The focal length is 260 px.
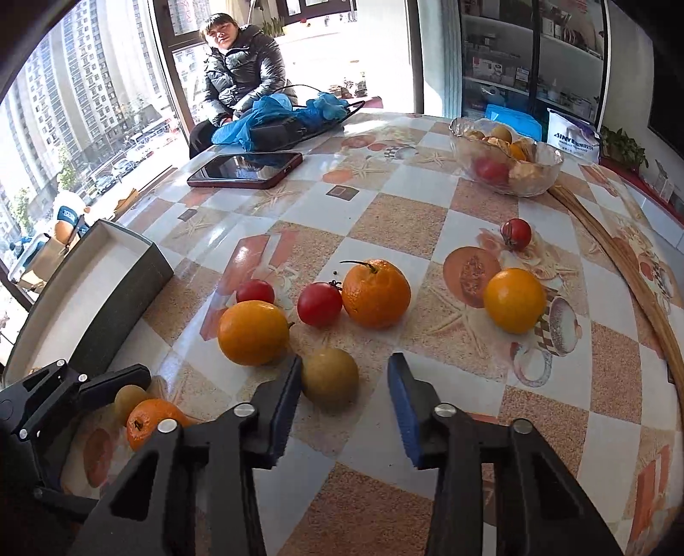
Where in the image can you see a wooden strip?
[637,280]

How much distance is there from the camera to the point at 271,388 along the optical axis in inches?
3.57

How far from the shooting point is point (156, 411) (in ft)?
0.306

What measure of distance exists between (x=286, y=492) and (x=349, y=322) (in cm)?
9.6

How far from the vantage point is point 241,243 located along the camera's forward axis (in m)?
0.198

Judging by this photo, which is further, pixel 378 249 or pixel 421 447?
pixel 378 249

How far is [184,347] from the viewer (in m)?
0.145

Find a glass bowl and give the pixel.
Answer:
(552, 167)

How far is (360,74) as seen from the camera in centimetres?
83.3

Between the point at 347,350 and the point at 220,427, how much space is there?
7.9cm

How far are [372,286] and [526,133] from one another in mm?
1311

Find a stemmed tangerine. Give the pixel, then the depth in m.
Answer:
(376, 293), 0.123 m

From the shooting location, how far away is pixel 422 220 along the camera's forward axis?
0.627 ft

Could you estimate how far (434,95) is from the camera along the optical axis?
1009 mm

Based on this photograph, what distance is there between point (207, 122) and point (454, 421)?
150.0cm

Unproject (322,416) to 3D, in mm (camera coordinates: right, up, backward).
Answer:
(-11, -58, -114)

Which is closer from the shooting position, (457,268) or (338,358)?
(338,358)

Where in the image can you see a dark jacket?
[240, 73]

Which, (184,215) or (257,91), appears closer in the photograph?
(184,215)

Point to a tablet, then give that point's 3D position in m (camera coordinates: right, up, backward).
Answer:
(246, 170), at (-0.117, 0.145, -0.275)

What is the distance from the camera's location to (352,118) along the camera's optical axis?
0.379m

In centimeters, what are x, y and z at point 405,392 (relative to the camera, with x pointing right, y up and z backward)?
(2.2, -3.6, -8.9)
